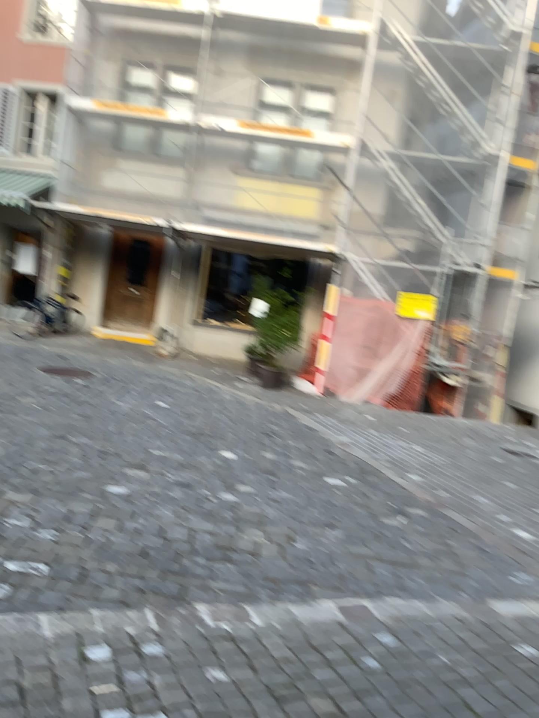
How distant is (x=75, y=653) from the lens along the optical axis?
2.28 metres

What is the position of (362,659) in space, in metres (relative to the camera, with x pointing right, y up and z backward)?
(0.41, -1.34, -2.59)

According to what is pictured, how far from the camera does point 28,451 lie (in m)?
4.56

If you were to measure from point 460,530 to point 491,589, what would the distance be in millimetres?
1004

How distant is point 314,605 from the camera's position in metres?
2.99

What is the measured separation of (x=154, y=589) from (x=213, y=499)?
4.67 feet

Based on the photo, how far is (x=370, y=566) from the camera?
3615 mm

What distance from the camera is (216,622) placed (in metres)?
2.67

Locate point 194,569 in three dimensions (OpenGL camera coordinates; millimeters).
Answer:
(-397, -1160, -3162)

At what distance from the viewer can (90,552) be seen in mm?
3133

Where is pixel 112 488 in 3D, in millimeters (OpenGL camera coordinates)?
(-1080, -947, -4117)

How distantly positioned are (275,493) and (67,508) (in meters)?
1.64

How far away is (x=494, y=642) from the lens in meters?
2.91

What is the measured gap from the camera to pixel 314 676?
2.41 m

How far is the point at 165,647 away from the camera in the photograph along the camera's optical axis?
2.41 meters
